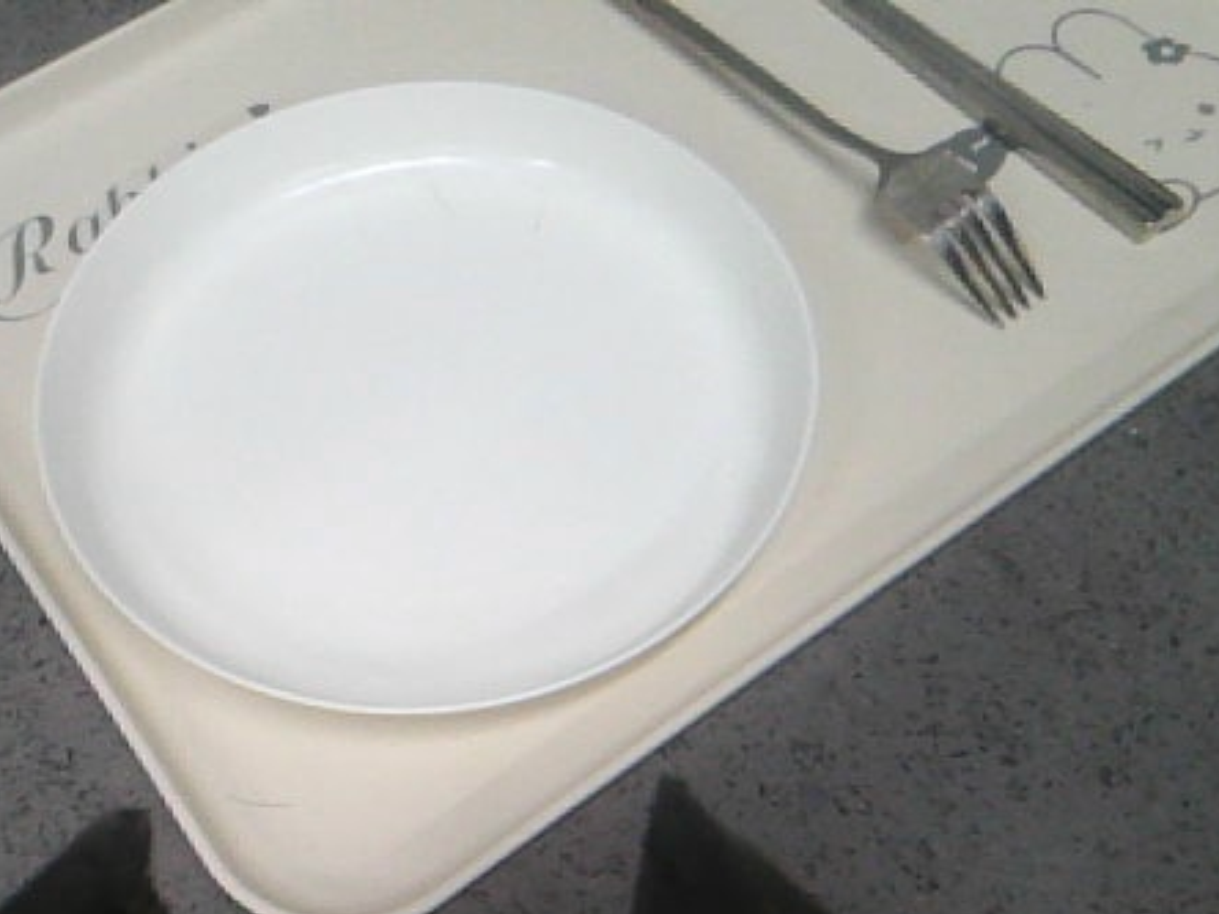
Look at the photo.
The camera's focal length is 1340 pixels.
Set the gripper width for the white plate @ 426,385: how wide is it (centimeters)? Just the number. 18.4
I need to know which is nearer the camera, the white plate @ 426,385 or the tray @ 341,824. tray
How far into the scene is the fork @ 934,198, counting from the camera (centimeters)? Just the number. 34.0
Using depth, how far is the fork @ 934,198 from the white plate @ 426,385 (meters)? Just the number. 0.135
